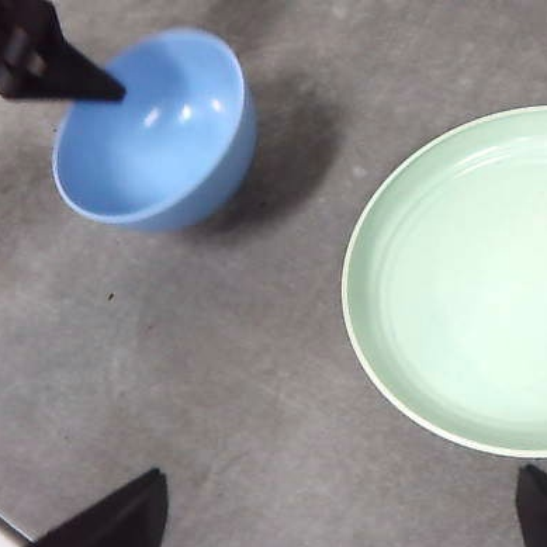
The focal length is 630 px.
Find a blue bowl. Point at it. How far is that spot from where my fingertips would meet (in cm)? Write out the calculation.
Where the fingertips would meet: pixel (346, 487), depth: about 12.3 cm
Blue bowl: pixel (153, 161), depth: about 44.2 cm
Forward = object depth - fingertip depth = 44.2 - 12.3 = 31.9 cm
Right of the fingertips: about -13.1 cm
Down from the fingertips: about -15.1 cm
Straight-line distance = sqrt(forward^2 + right^2 + down^2) = sqrt(31.9^2 + (-13.1)^2 + (-15.1)^2) = 37.6 cm
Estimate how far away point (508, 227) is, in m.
0.363
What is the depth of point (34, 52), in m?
0.357
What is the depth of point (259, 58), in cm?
48.0
